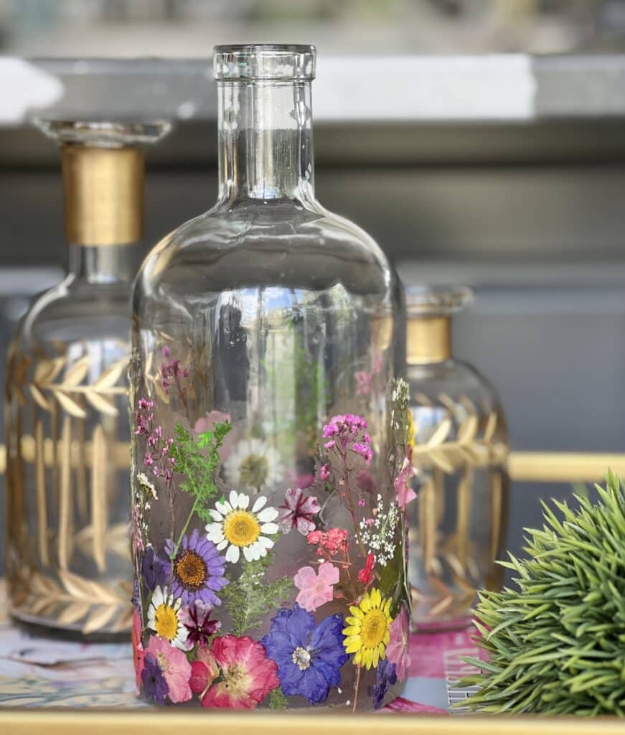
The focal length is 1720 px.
> I'd like the distance from the camera to the bottle mouth rim at <103, 132>. Use millimeters.
717 mm
> From the camera's point of view, is pixel <264, 484> or pixel <81, 72> farther away?
Pixel <81, 72>
> distance from camera to the clear glass bottle at <270, 426>? Use millimeters.
662 mm
